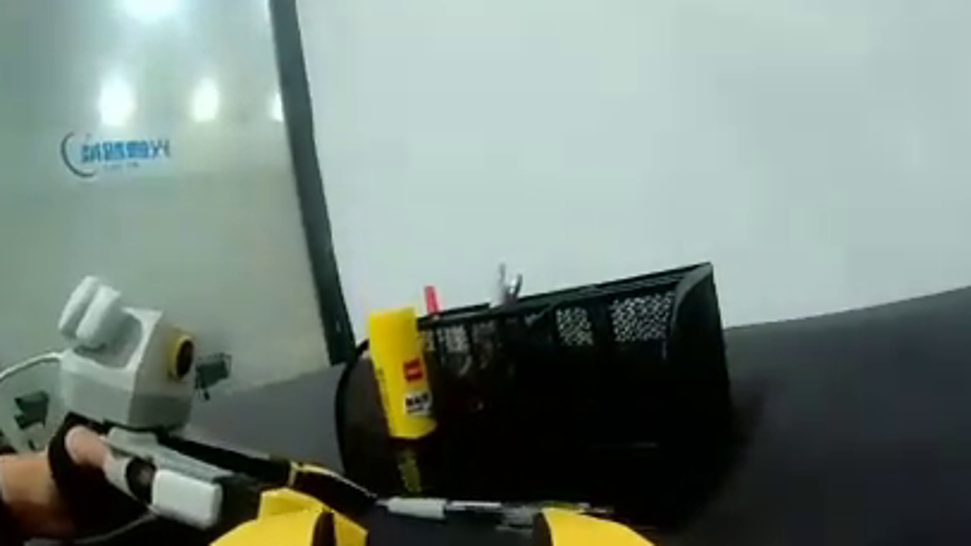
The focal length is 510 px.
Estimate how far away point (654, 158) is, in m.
0.570
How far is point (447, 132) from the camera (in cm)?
82.0
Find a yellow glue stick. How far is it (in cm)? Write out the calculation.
Location: (390, 330)
Opposite edges: (388, 310), (414, 438)
Span in the image = √((414 − 388)² + (438 − 310)²) = 131 px
Actual span ≈ 7.8 cm
Distance from the camera = focal length × actual span / span in the image = 510 × 7.8 / 131 = 30.4 cm
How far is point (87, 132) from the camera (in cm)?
82.3
